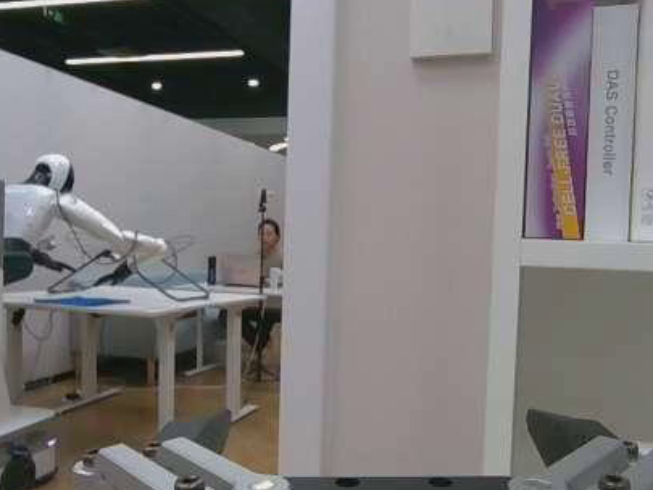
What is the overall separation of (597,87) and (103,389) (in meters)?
4.229

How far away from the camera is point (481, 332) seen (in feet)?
2.195

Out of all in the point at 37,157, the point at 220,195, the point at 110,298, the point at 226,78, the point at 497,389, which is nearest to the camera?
the point at 497,389

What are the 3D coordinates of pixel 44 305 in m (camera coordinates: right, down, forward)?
(-1.361, 0.294, 3.075)

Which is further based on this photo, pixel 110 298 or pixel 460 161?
pixel 110 298

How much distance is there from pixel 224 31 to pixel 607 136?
6.448 m

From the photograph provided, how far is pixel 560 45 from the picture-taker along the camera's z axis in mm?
467

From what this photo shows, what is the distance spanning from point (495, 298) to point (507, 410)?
7.5 centimetres

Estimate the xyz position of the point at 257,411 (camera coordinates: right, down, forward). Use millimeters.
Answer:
(-422, 1010, 3799)

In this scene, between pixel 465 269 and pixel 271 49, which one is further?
pixel 271 49

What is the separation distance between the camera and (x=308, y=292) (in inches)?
28.09

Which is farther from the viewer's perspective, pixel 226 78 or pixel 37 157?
pixel 226 78

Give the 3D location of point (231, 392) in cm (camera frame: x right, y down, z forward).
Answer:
(-54.8, 84.7, 361.3)

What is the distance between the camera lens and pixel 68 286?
11.917ft

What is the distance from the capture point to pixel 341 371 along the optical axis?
717mm

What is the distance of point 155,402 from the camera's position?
395.2cm

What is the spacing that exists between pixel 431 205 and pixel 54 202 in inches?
96.54

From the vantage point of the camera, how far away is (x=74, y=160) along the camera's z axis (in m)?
4.354

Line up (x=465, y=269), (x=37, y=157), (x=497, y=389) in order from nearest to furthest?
(x=497, y=389), (x=465, y=269), (x=37, y=157)

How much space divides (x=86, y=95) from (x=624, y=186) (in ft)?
14.952

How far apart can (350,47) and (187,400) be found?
362.4cm

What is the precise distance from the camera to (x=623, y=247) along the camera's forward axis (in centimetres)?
39.6

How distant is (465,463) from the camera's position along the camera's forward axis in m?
0.673
